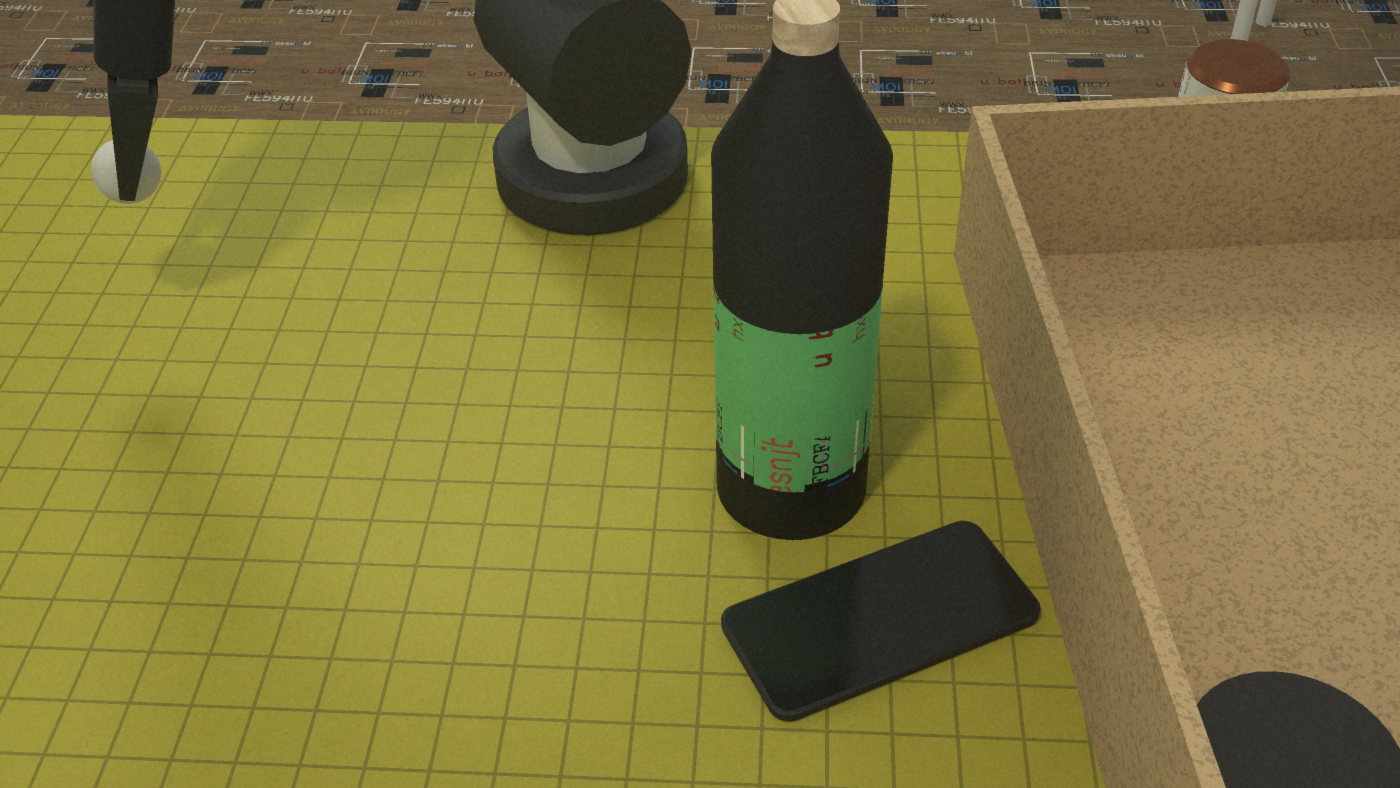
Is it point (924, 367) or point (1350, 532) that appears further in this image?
point (924, 367)

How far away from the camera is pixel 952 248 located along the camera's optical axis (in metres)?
1.054

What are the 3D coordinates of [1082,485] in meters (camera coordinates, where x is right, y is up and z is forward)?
(0.190, -0.046, 0.754)

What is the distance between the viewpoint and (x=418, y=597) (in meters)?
0.837

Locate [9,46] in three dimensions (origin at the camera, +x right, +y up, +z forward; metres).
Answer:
(-1.344, 0.676, 2.951)

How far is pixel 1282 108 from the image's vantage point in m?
0.968

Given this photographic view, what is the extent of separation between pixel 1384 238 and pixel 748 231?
0.554 m

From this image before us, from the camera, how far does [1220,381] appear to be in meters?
0.946

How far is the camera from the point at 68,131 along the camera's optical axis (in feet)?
3.880

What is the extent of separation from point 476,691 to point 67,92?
2.404 meters

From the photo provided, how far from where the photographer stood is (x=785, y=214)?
2.316 ft

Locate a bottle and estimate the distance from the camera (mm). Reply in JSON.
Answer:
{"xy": [798, 283], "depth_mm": 733}

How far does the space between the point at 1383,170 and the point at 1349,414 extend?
0.625 feet

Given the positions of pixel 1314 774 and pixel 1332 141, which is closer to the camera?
pixel 1314 774

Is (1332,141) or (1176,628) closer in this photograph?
(1176,628)

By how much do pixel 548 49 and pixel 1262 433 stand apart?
1.653 feet

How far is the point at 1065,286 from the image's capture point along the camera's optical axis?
1.016 m

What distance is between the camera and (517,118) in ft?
3.675
